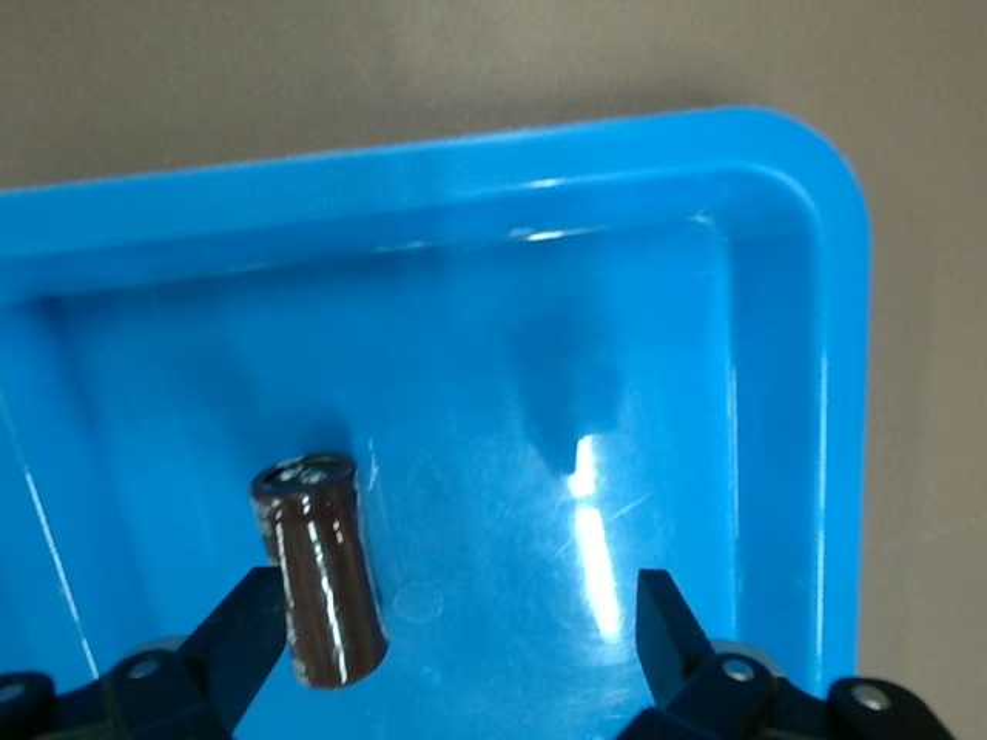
<question>What vertical correction in the tool frame aligns the tool tip with the blue tray at [771, 201]? Give it in mm. Count down as positive.</question>
<answer>-108</answer>
<question>Would the gripper have to move left or right to meet the blue tray at [771, 201]?</question>
<answer>right</answer>
